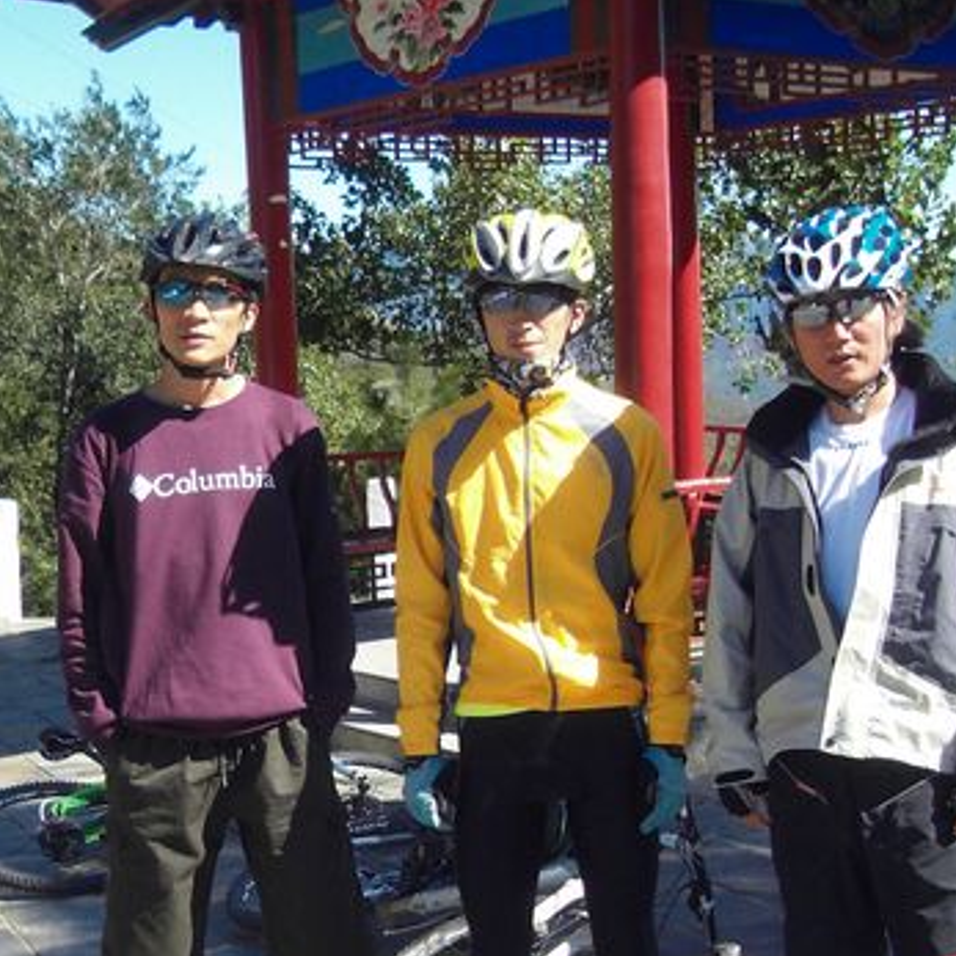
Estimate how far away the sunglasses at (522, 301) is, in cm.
336.0
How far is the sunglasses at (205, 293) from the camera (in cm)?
344.9
